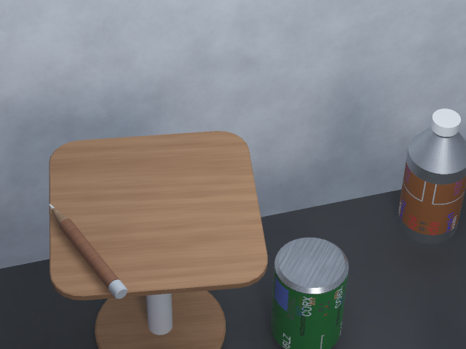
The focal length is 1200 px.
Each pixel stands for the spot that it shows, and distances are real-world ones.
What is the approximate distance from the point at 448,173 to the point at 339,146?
552mm

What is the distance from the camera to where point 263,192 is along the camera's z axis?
1849 mm

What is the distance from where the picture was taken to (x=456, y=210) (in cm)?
133.0

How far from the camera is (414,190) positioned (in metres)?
1.311

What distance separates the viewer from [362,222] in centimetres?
137.9

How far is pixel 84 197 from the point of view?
1140 mm

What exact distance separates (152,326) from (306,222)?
23.7 cm

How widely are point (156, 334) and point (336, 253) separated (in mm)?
211

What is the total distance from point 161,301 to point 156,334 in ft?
0.184

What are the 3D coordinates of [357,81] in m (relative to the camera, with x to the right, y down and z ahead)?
(0.180, -0.135, 1.736)

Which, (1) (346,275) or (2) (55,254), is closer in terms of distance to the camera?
(2) (55,254)

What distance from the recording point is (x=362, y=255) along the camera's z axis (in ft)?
4.406

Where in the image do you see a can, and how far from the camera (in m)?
(309, 294), 1.168 m

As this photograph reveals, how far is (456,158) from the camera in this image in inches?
50.24

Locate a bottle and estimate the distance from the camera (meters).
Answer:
(434, 181), 1.286 meters

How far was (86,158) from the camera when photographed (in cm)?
117.6

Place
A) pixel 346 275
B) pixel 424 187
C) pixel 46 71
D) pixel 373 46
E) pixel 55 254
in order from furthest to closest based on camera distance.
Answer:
pixel 373 46 → pixel 46 71 → pixel 424 187 → pixel 346 275 → pixel 55 254

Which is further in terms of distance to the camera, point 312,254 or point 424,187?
point 424,187

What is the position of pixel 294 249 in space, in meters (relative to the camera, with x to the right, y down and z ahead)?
(0.062, 0.076, 1.202)
